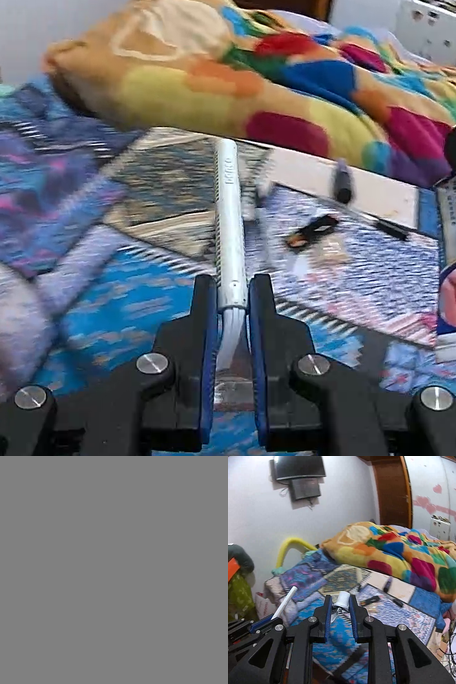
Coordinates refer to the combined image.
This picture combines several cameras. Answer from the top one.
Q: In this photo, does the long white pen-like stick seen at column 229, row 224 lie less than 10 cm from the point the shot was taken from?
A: No.
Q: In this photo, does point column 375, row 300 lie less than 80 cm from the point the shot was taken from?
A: Yes.
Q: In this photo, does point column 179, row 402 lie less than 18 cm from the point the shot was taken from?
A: Yes.
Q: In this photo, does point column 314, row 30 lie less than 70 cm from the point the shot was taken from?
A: No.
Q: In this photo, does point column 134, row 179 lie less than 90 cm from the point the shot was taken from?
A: Yes.
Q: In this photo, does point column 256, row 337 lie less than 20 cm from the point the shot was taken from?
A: Yes.
